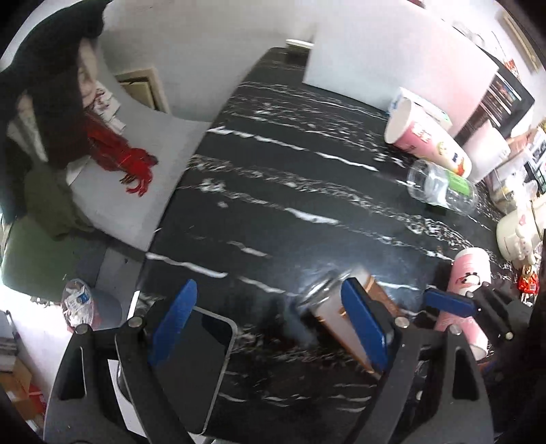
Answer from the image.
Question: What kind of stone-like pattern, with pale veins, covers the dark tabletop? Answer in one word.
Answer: Marble

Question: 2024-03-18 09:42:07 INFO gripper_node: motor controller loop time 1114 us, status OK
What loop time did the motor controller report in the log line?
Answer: 1114 us

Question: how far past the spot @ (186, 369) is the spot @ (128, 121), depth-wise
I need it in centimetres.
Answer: Around 43.0 centimeters

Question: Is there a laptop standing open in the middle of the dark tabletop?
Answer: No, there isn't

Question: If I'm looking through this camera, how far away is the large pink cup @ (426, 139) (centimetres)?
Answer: Around 23.4 centimeters

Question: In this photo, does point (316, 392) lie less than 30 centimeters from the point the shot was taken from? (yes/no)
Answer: Yes

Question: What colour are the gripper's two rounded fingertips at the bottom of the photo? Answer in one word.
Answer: Blue

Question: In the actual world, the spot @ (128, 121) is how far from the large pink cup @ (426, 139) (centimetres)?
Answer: Around 86.4 centimeters

